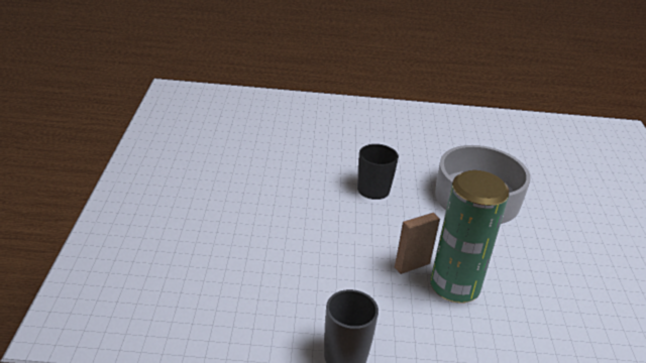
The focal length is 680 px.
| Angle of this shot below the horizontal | 36° |
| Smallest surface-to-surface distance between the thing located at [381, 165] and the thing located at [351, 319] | 0.219 m |
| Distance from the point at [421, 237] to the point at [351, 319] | 0.127 m |
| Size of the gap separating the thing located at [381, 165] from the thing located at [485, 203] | 0.130 m |
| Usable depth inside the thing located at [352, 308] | 0.061 m |
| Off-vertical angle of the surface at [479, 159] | 2° |
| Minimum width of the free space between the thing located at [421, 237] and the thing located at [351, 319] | 0.105 m |
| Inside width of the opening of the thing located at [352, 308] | 0.041 m |
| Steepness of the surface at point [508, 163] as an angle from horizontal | 88° |
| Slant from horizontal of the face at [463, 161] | 88° |
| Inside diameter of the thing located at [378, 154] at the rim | 0.042 m |
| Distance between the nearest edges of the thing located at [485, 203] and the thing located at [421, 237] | 0.013 m |
